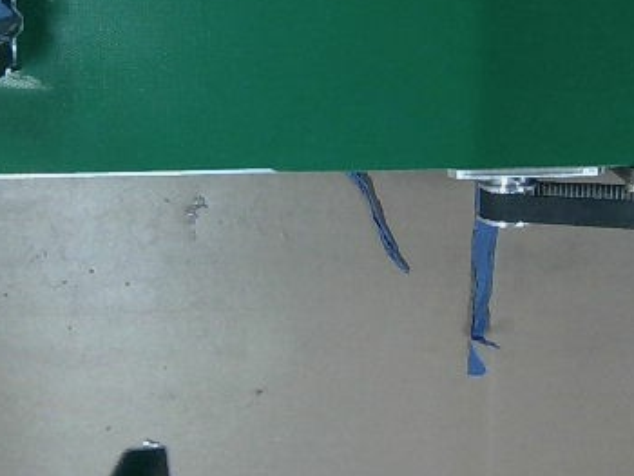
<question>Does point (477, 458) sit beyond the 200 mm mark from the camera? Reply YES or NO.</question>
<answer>YES</answer>
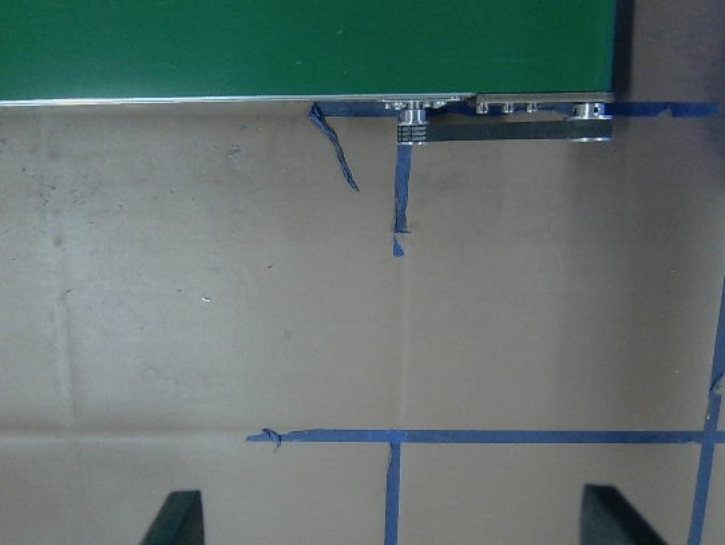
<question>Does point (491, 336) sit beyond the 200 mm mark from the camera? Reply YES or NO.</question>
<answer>YES</answer>
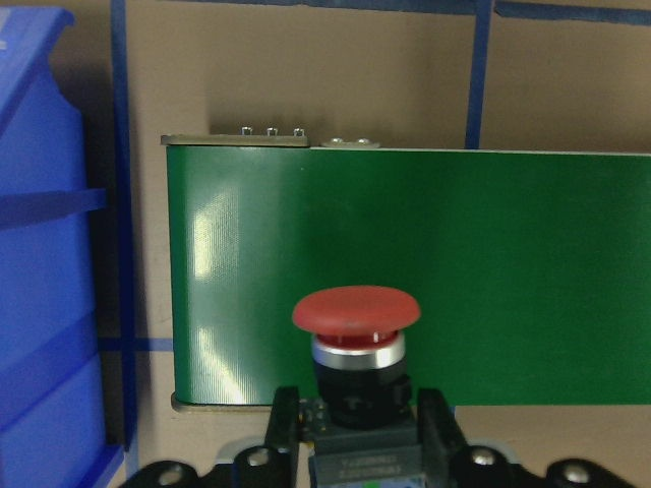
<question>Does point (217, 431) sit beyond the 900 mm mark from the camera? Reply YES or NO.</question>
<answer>NO</answer>
